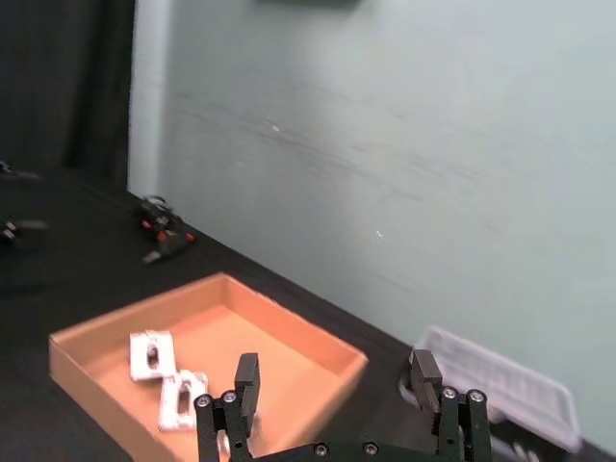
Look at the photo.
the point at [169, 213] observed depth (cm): 59.2
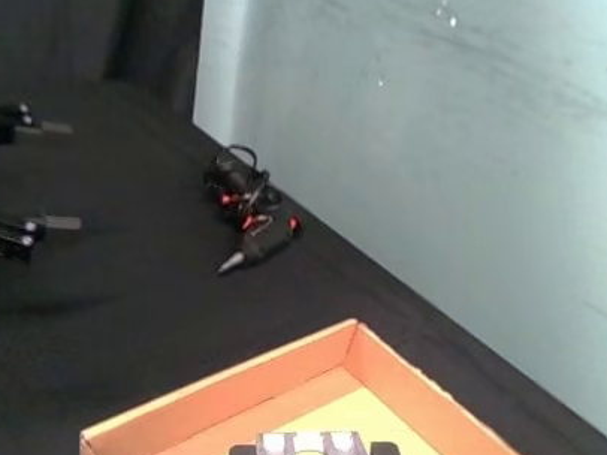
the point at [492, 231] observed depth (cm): 77.4
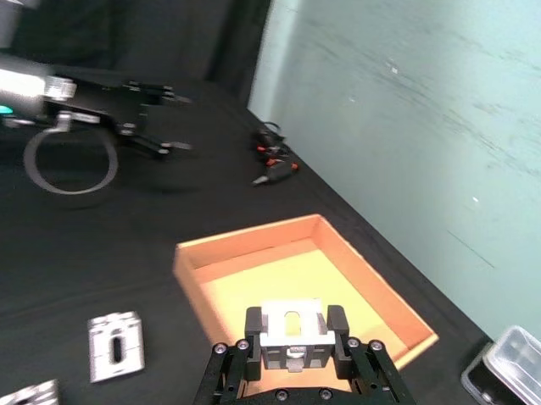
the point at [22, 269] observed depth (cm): 30.7
